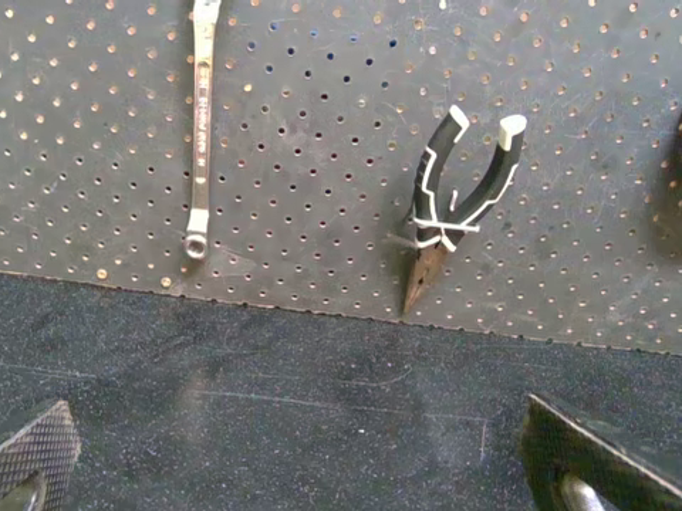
**Gripper-to-pegboard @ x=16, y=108 alignment offset, please. A rough figure will do.**
In its own frame, the gripper should go toward the pegboard by 198 mm to the left and 26 mm up.

**move needed by the fingertips to reach the silver wrench, gripper frame
A rough figure will do.**
My fingers reach the silver wrench once I move 61 mm to the left, 68 mm up and 248 mm forward.

**How much more forward travel do the fingers need to be level with the pegboard? A rough figure will do.**
Projected onto the approach axis, the distance from the fingertips to the pegboard comes to 259 mm.

**The pliers @ x=442, y=232, left of the hand or right of it?**
With the gripper as reference, the pliers @ x=442, y=232 sit to the right.

